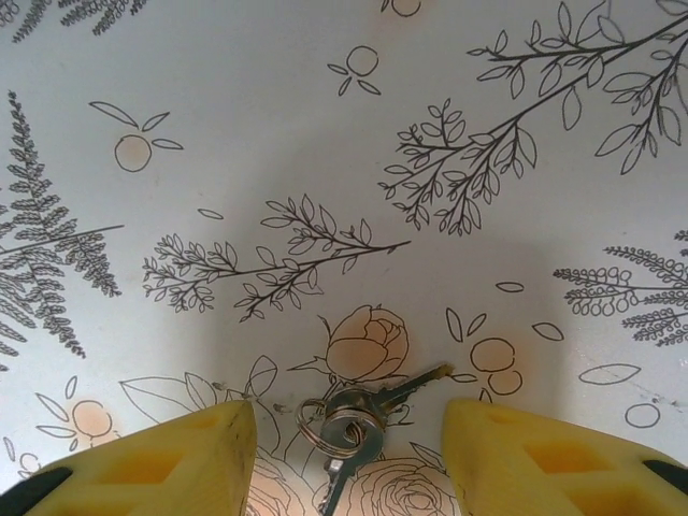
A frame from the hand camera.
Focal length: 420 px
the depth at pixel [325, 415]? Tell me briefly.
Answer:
9.4 centimetres, roughly.
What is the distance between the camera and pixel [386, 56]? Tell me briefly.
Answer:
Looks like 7.9 centimetres.
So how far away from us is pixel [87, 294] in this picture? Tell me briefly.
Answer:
Approximately 9.7 centimetres.
